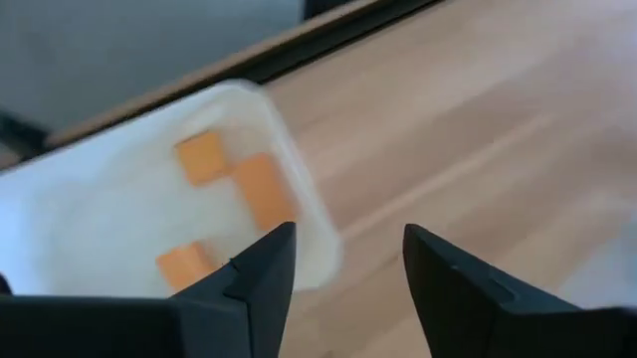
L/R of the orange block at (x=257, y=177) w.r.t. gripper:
left
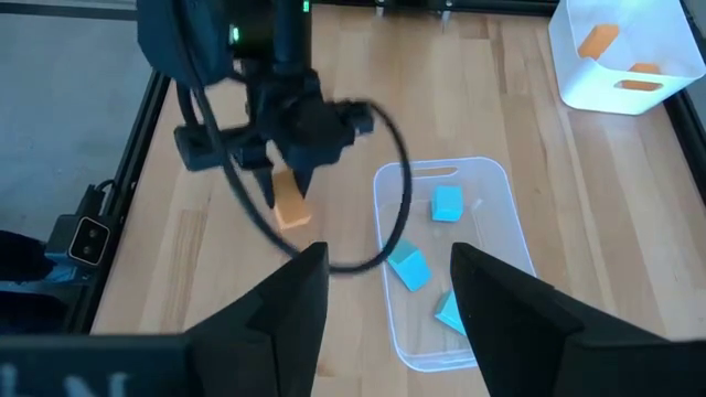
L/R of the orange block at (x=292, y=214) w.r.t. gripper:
left
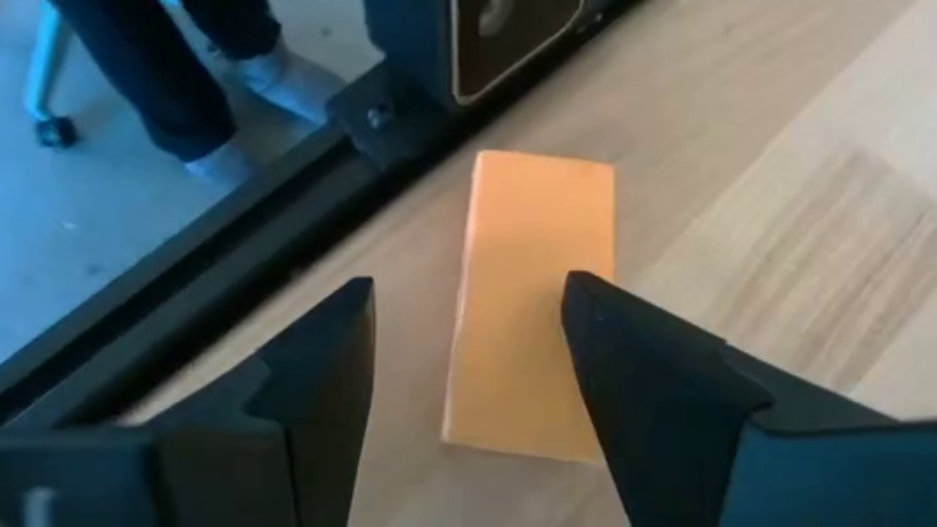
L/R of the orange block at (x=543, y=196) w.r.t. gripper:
right
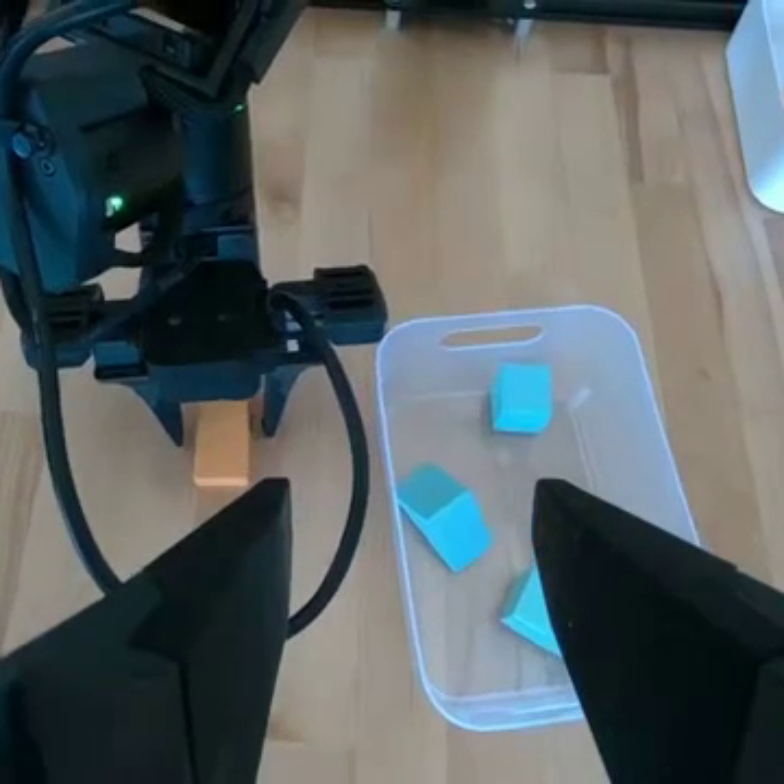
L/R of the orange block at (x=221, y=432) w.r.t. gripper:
left
